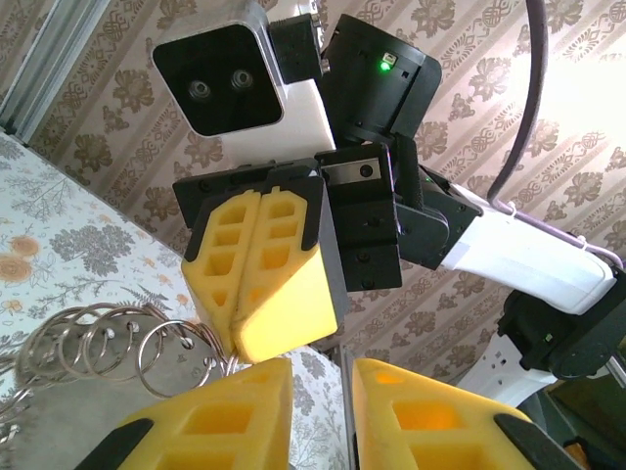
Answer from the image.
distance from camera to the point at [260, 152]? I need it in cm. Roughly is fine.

Depth: 18 cm.

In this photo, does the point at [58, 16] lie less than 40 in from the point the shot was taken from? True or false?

true

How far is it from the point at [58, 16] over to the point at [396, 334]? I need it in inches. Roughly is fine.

The distance is about 32 in.

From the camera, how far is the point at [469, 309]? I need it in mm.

About 808 mm.

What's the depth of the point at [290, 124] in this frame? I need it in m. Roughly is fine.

About 0.17 m.

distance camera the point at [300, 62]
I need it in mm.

Approximately 147 mm.

